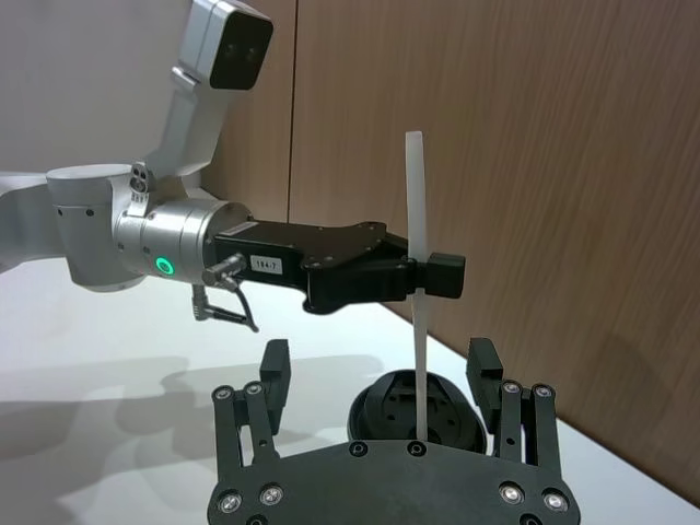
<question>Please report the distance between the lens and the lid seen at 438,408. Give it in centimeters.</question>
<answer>27.3cm</answer>
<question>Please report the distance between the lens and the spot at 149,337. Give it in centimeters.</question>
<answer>47.3cm</answer>
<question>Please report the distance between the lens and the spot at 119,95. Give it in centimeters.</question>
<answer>80.1cm</answer>
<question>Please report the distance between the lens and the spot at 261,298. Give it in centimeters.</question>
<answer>56.7cm</answer>
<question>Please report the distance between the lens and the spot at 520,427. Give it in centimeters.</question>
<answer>13.7cm</answer>
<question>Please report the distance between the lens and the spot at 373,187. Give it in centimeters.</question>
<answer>55.7cm</answer>
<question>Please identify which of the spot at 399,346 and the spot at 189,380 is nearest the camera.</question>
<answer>the spot at 189,380</answer>
